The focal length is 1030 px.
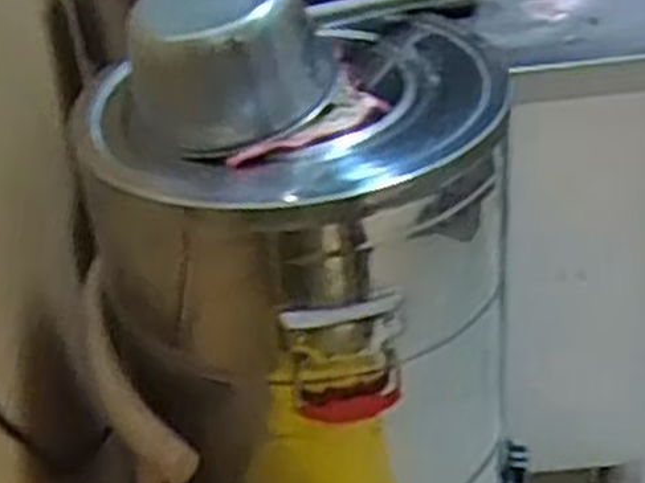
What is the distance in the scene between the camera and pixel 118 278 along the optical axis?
0.89 metres

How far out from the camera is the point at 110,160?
32.07 inches

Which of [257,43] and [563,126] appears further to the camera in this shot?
[563,126]

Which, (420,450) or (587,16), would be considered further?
(587,16)

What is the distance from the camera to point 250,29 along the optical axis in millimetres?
788

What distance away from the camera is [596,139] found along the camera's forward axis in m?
1.20

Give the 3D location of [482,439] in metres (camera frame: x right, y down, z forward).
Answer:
(0.179, 0.222, 1.178)

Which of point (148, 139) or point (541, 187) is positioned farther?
point (541, 187)

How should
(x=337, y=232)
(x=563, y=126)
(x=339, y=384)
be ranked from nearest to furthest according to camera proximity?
(x=337, y=232), (x=339, y=384), (x=563, y=126)

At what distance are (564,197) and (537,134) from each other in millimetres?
108

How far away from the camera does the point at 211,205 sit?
0.73m

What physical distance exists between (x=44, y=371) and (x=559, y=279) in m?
0.64

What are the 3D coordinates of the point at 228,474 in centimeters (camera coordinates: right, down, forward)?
(-8.4, 20.7, 91.6)

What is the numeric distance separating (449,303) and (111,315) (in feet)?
0.99

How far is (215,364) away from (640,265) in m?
0.69

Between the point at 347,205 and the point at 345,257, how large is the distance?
0.157ft

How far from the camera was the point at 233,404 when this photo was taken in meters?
0.86

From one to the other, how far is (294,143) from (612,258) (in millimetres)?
639

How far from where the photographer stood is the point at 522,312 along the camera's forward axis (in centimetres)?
133.1

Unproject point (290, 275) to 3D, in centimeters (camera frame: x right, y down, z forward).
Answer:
(-2.4, 2.6, 77.3)

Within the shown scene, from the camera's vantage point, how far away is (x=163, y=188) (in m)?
0.76

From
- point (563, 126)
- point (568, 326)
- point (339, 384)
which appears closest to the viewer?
point (339, 384)

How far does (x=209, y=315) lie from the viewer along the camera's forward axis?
2.610ft
